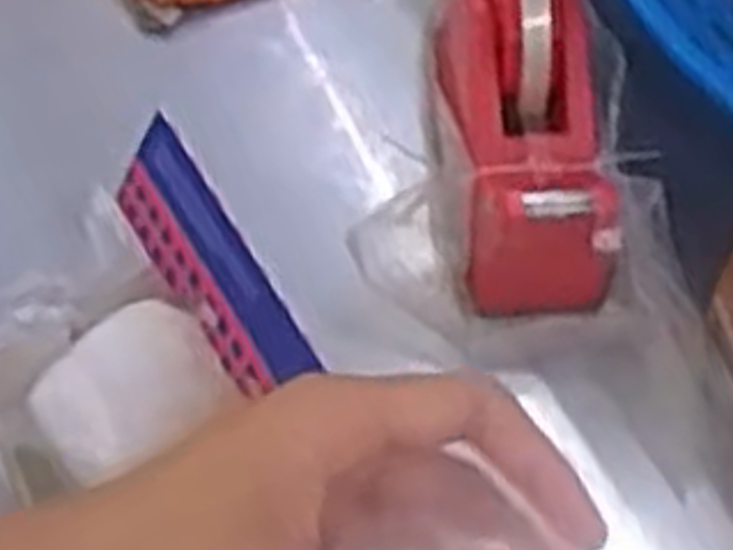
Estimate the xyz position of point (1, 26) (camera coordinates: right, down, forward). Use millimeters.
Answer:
(-183, -125, 812)

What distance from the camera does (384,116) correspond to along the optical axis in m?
0.817

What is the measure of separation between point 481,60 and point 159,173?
204 millimetres

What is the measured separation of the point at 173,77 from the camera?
809 mm

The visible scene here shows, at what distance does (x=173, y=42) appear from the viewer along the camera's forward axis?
0.818 m

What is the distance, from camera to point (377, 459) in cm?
39.9

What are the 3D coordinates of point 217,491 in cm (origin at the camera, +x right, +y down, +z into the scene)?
(-3.4, 4.9, 37.5)

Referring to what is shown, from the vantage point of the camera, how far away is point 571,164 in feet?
2.370

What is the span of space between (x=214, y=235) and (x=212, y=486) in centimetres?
23.5

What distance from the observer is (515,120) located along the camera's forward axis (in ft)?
2.419

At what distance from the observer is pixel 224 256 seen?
603 mm

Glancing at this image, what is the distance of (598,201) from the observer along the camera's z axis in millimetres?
699

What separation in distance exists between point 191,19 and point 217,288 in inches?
10.12

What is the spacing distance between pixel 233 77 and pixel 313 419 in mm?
451

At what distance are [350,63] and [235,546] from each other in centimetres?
48.6

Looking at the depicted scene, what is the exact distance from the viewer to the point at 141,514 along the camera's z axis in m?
0.378

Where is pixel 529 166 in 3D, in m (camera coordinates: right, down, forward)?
(0.074, -0.049, 0.728)
